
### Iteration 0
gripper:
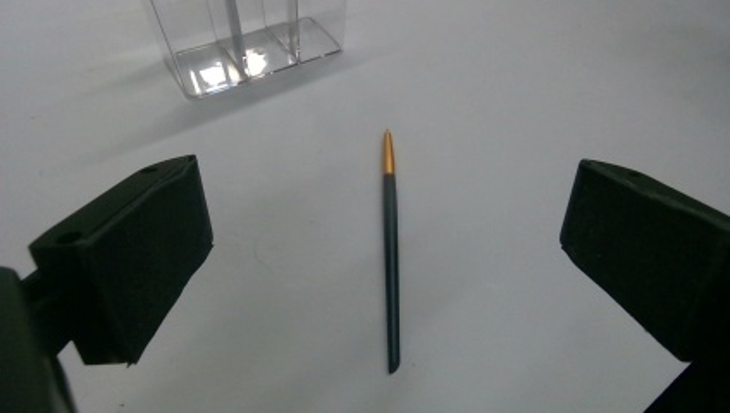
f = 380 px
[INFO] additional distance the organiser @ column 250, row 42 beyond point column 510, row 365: 0.072 m.
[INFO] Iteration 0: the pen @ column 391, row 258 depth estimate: 0.196 m.

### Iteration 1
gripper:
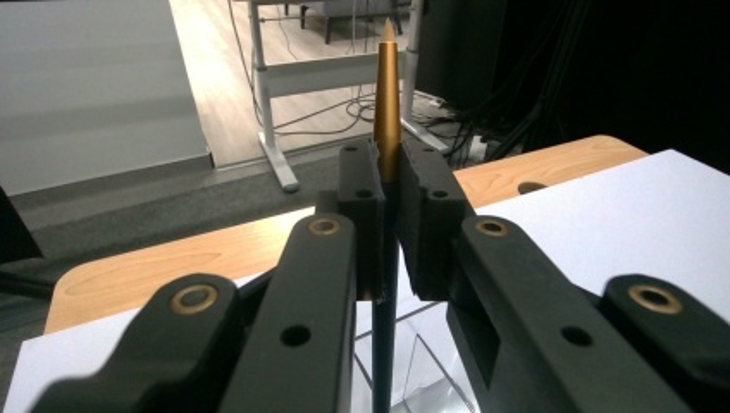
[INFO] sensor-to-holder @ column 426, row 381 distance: 0.217 m.
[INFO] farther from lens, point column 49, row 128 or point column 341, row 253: Point column 49, row 128.
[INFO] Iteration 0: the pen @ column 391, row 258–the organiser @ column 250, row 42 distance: 0.169 m.

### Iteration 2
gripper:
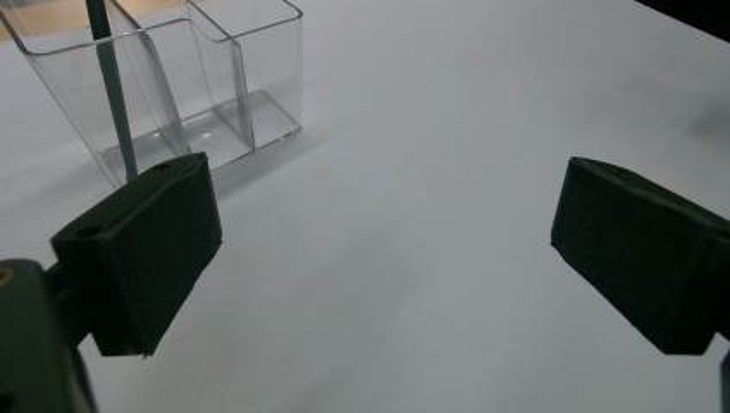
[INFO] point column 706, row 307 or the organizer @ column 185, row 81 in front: Point column 706, row 307.
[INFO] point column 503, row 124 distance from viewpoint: 0.308 m.
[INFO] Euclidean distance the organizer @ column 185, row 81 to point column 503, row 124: 0.238 m.
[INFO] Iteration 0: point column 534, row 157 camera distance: 0.250 m.
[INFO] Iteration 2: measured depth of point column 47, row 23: 0.182 m.
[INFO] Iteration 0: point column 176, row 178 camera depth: 0.078 m.
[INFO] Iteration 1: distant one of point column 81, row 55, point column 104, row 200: Point column 104, row 200.
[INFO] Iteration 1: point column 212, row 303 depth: 0.061 m.
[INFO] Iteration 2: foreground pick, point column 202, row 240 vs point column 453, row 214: Point column 202, row 240.
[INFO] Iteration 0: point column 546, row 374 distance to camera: 0.172 m.
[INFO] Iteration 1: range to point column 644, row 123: 1.176 m.
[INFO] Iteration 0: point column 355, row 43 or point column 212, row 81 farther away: Point column 355, row 43.
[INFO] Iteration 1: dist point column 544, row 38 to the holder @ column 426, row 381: 1.614 m.
